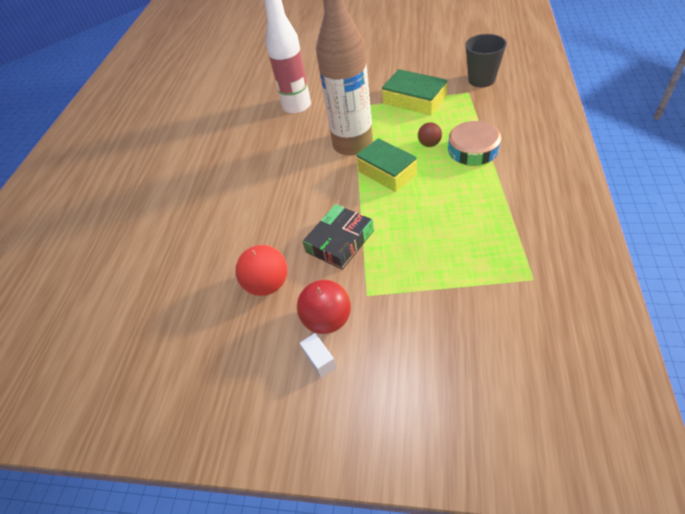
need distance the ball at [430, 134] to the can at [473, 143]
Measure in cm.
7.5
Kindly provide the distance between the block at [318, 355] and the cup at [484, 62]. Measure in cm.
64.0
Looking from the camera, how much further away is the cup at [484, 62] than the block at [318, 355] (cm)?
30.2
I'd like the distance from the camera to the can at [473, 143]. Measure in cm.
78.0
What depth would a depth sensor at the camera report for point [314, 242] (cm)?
69.7
